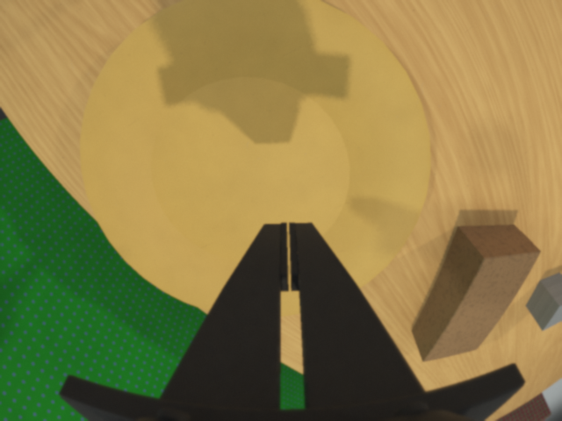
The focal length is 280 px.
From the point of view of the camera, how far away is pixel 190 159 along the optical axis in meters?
0.153

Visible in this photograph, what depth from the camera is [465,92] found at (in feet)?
0.434

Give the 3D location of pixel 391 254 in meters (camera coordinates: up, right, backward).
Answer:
(-0.029, 0.072, -0.170)

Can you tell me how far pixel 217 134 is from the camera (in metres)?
0.146

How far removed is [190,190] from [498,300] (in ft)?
0.811

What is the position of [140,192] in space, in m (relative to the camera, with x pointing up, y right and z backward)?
(0.011, -0.089, -0.160)

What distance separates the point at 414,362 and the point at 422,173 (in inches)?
10.59

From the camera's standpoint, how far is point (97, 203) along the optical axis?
15.3 cm

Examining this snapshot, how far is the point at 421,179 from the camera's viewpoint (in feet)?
0.471

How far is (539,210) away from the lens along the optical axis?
172mm

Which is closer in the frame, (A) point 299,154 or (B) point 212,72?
(B) point 212,72

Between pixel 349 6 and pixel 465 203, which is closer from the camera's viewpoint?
pixel 349 6

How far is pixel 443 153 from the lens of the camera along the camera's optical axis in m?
0.153

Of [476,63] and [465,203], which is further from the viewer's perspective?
[465,203]

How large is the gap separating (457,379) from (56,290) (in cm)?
68.9

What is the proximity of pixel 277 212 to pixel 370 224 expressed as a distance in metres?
0.059

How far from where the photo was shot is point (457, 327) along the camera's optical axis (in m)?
0.182
